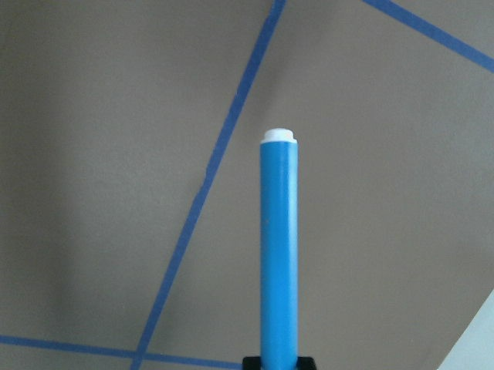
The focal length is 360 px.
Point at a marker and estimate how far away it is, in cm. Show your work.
Pixel: (279, 146)
Edge pixels: (261, 249), (296, 249)
Size in the image = 296 - 261 = 35 px
Real size: about 1.4 cm
Distance = focal length * real size / size in the image = 360 * 1.4 / 35 = 14.4 cm
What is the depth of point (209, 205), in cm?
34.4
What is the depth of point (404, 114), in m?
0.34
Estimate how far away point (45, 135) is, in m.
0.29
